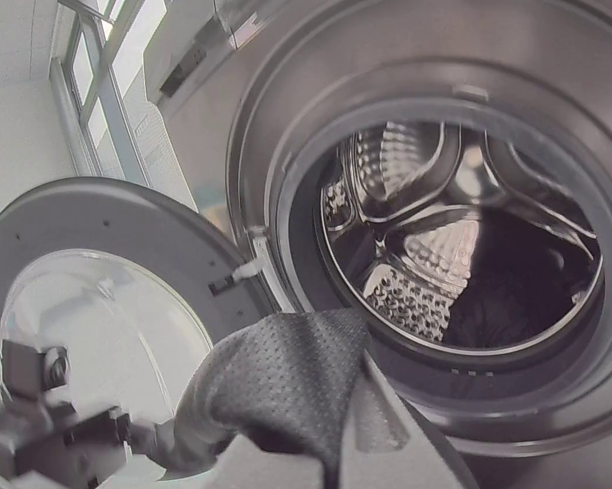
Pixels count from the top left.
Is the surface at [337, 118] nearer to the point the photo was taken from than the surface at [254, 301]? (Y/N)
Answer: Y
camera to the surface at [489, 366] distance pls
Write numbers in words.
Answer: twelve inches
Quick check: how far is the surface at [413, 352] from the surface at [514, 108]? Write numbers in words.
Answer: twelve inches
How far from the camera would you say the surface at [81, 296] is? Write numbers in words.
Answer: twelve inches
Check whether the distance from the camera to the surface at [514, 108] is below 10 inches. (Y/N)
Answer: Y
